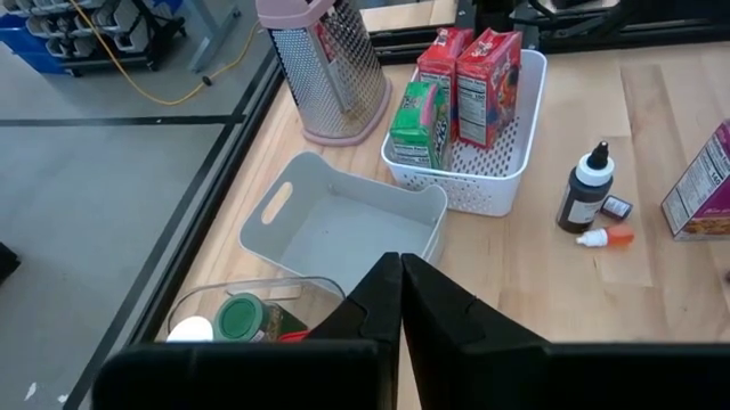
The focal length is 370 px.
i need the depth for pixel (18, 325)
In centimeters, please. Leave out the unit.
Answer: 165.3
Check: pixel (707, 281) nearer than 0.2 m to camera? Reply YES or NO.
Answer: NO
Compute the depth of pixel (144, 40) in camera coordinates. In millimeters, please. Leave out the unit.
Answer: 2593
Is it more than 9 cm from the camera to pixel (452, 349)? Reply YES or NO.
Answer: NO
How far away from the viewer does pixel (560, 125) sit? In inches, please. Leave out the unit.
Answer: 18.4
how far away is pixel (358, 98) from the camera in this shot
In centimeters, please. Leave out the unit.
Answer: 51.4
